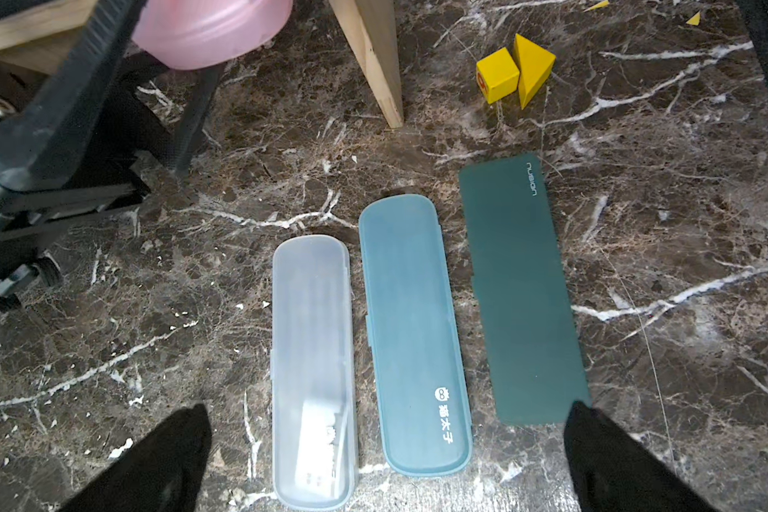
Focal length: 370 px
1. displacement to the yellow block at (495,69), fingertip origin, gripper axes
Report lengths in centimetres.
10.0 cm right, 4.4 cm up, 29.1 cm forward
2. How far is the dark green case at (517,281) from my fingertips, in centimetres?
23.5 cm
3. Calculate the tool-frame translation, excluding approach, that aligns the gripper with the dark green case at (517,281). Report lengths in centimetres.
10.9 cm right, 9.5 cm down
